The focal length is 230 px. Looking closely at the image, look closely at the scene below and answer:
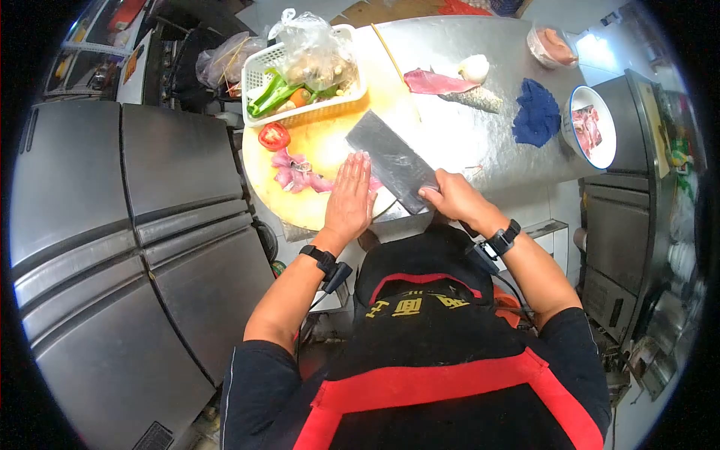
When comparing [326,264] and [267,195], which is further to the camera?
[267,195]

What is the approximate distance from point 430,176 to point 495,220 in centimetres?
14.9

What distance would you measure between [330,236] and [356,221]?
5.8 centimetres

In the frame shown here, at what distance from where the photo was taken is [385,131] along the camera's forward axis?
16.32 inches

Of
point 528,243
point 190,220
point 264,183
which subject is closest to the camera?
point 528,243

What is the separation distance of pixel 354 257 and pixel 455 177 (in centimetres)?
99.2

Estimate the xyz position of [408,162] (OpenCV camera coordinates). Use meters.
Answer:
(0.086, -0.125, 0.421)

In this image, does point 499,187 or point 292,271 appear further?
point 499,187

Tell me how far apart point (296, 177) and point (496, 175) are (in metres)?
0.452

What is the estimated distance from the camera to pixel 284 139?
1.497 feet

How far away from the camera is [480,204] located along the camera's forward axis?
347 millimetres

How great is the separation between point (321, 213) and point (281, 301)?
21.9cm

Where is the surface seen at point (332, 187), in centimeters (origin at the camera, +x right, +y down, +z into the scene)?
(-6.3, -8.4, 47.6)

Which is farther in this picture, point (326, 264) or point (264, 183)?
point (264, 183)

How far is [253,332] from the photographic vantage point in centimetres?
29.0

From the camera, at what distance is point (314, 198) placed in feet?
1.615

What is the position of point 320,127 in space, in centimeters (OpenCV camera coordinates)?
(-9.2, -21.8, 45.8)

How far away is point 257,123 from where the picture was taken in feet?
1.330

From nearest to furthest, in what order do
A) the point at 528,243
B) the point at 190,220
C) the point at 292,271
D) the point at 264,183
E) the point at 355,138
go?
the point at 528,243 < the point at 292,271 < the point at 355,138 < the point at 264,183 < the point at 190,220

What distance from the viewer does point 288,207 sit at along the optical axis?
505mm

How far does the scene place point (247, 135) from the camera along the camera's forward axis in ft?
1.585

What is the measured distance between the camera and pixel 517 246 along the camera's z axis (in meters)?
0.303

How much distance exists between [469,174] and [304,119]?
386 mm
